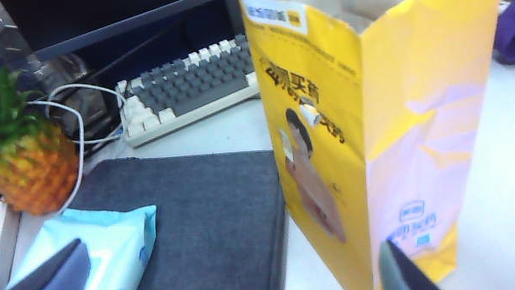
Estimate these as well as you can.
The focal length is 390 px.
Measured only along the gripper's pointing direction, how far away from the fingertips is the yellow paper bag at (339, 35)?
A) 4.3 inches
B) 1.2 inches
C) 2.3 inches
A
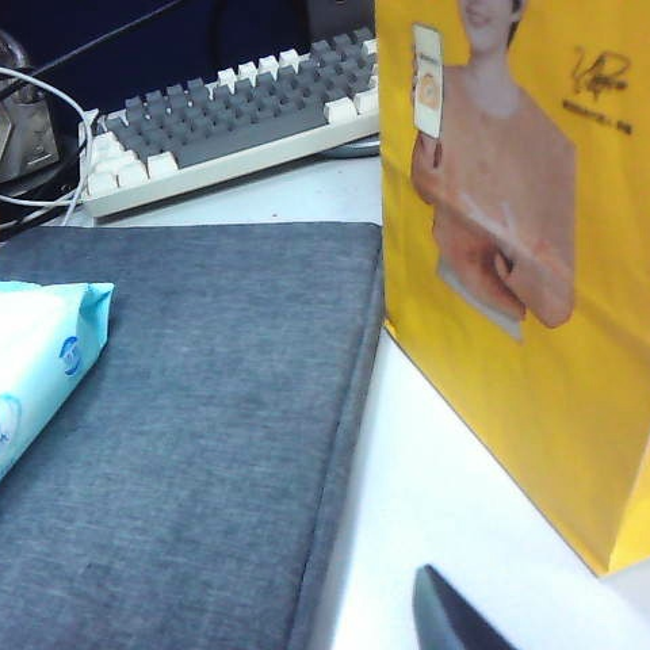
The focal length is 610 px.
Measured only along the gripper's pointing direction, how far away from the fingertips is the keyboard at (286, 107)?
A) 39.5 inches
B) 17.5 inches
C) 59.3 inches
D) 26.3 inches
B
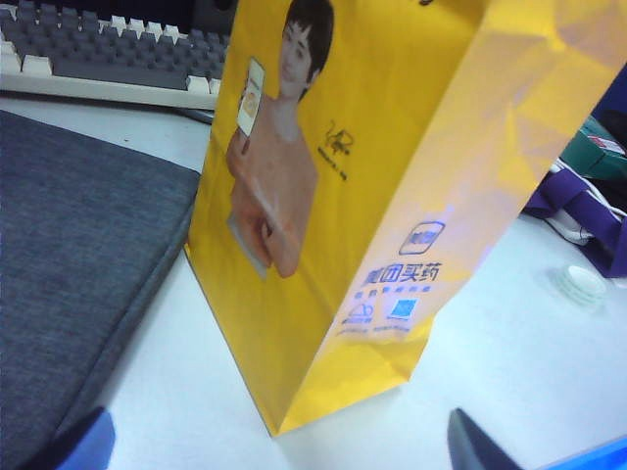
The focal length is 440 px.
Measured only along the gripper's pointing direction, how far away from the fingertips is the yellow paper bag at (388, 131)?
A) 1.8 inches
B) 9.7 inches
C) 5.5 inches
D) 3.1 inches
D
